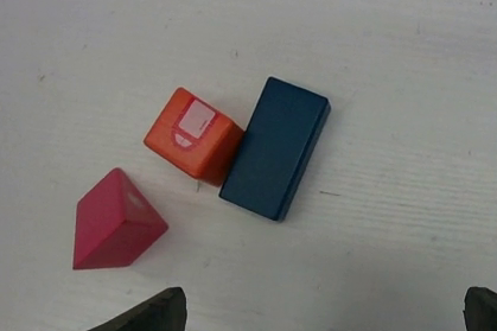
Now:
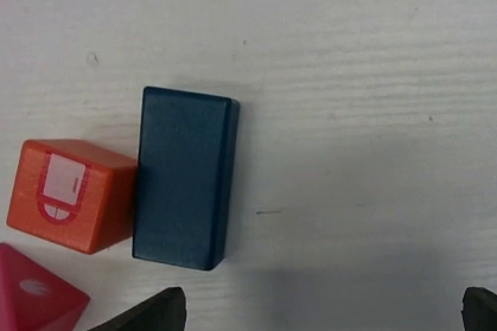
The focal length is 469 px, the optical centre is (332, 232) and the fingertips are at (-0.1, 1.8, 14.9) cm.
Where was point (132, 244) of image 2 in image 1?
[221, 187]
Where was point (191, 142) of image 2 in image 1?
[290, 123]
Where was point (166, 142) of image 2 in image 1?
[271, 119]
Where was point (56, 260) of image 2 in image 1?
[154, 191]
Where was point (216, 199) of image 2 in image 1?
[296, 167]
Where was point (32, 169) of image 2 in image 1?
[177, 106]
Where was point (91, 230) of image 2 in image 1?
[200, 162]
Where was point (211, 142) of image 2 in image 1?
[305, 125]
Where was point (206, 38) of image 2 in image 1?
[320, 59]
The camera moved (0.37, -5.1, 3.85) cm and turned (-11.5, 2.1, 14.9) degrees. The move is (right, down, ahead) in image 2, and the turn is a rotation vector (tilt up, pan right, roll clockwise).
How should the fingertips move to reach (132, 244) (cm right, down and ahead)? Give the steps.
Match in image 1: (221, 187)
Lens distortion: small
Corrected for the turn = (221, 187) rotated by (11.5, -2.1, -14.9) degrees = (178, 123)
Parallax in y = 123 − 244 = -121 px
Pixels from centre = 123 − 232 = -109 px
Depth = (focal length × move down − pixels from centre × move ahead) / parallax = (469 × (-5.1) − (-109) × 3.85) / (-121) = (-2391.9 − (-419.65)) / (-121) = -1972.25 / (-121) = 16.3 cm
Right of the camera = (x − centre x) × depth / focal length = (132 − 332) × 16.3 / 469 = -7.0 cm
Down from the camera = (y − centre y) × depth / focal length = (244 − 232) × 16.3 / 469 = 0.4 cm
Offset = (right, down, depth) − fingertips = (-7.0, 0.4, 16.3) − (-0.1, 1.8, 14.9) = (-6.9, -1.4, 1.4) cm
Between the fingers? no
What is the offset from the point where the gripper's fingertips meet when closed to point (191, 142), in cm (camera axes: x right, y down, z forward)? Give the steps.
Match in image 1: (290, 123)
Lens distortion: small
Corrected for the turn = (290, 123) rotated by (11.5, -2.1, -14.9) degrees = (228, 36)
Parallax in y = 36 − 142 = -106 px
Pixels from centre = 36 − 232 = -196 px
Depth = (focal length × move down − pixels from centre × move ahead) / parallax = (469 × (-5.1) − (-196) × 3.85) / (-106) = (-2391.9 − (-754.6)) / (-106) = -1637.3 / (-106) = 15.4 cm
Right of the camera = (x − centre x) × depth / focal length = (191 − 332) × 15.4 / 469 = -4.6 cm
Down from the camera = (y − centre y) × depth / focal length = (142 − 232) × 15.4 / 469 = -3.0 cm
Offset = (right, down, depth) − fingertips = (-4.6, -3.0, 15.4) − (-0.1, 1.8, 14.9) = (-4.5, -4.8, 0.5) cm
Between the fingers? no
